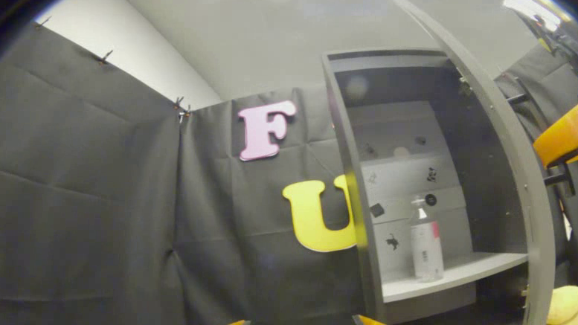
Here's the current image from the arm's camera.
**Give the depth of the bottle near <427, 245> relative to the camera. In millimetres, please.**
Roughly 404mm from the viewpoint.

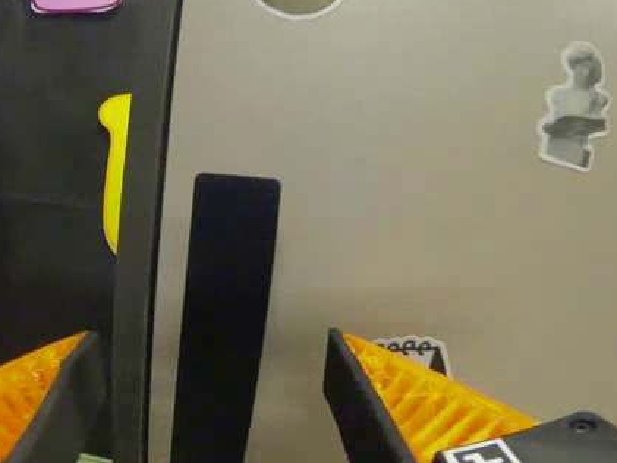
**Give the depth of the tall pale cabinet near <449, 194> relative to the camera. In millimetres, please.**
Roughly 173mm from the viewpoint.

